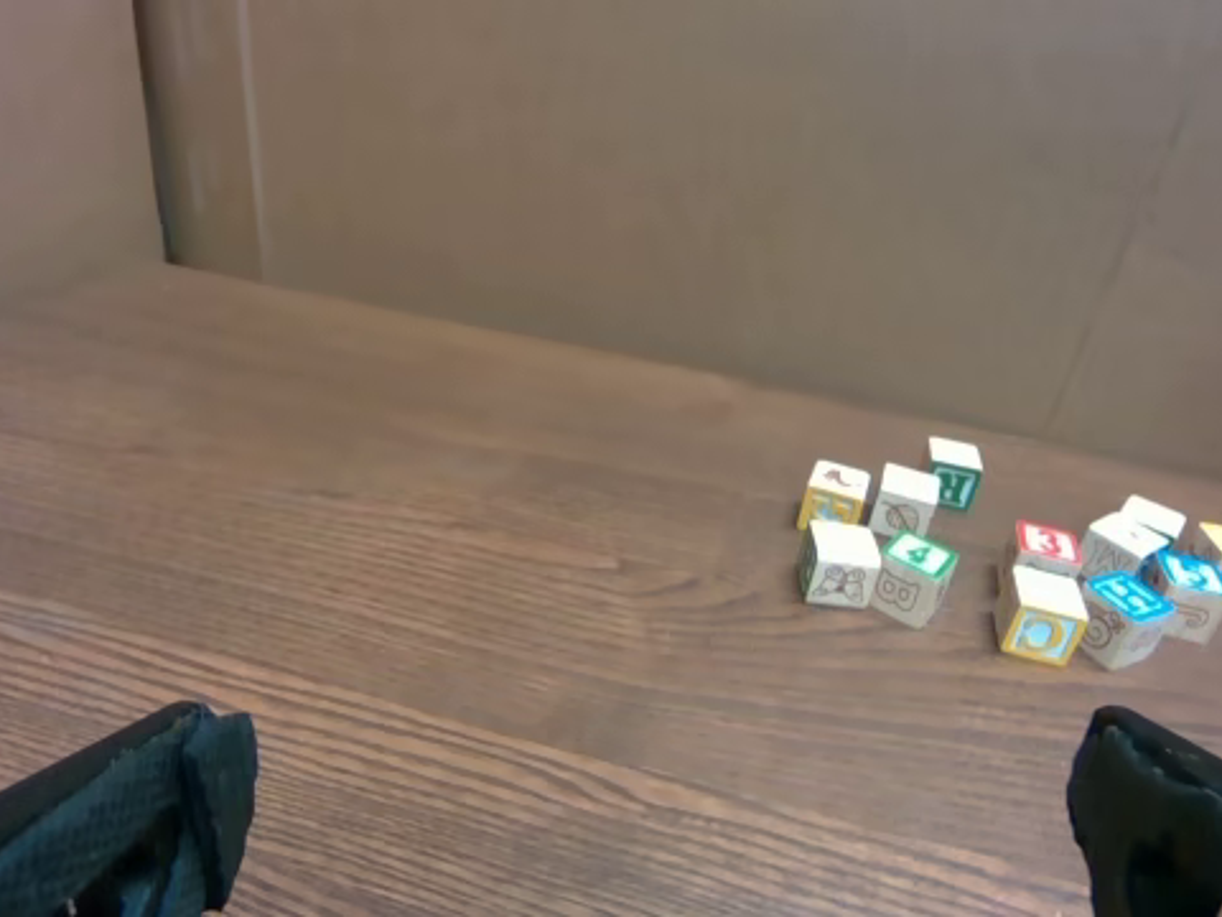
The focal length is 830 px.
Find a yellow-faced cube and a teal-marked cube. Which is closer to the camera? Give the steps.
Yellow-faced cube: at (1039, 615), depth ≈ 37.2 cm
Teal-marked cube: at (953, 457), depth ≈ 48.5 cm
Depths: 37.2 < 48.5
Closer: yellow-faced cube
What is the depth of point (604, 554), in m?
0.415
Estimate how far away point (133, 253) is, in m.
0.721
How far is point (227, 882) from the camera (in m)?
0.092
